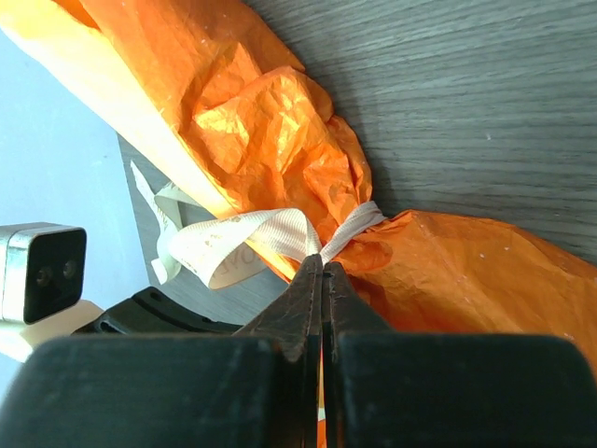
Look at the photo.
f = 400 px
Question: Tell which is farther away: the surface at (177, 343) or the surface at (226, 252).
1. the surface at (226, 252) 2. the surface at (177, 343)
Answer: 1

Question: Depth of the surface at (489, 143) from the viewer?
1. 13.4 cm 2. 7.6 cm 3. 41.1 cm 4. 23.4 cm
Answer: 1

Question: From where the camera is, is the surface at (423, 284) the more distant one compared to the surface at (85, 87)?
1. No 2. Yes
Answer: 1

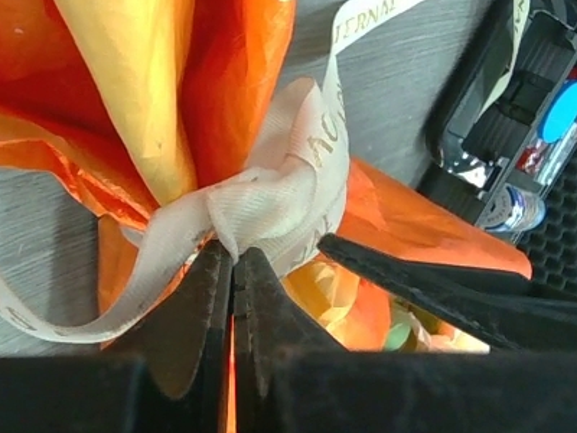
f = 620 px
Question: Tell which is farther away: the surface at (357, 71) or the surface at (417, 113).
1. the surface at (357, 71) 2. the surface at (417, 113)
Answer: 2

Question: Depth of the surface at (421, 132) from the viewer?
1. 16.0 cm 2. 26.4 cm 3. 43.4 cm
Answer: 3

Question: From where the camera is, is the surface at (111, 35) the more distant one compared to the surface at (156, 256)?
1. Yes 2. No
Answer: 2

